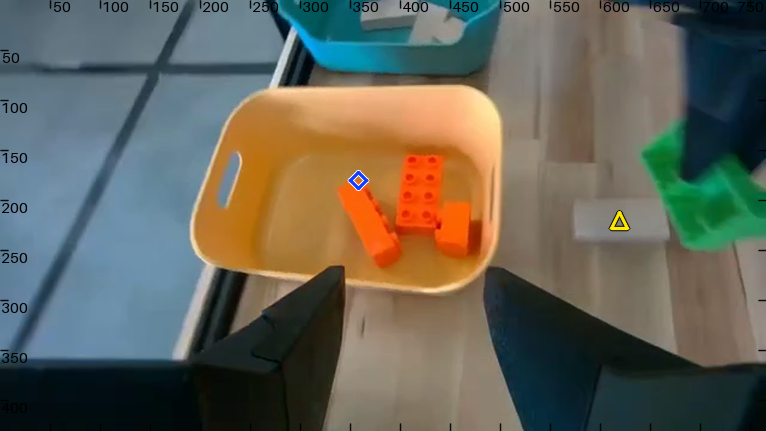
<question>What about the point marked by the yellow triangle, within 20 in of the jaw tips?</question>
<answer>yes</answer>
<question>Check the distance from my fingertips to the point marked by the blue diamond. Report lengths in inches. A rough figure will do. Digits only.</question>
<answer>8</answer>
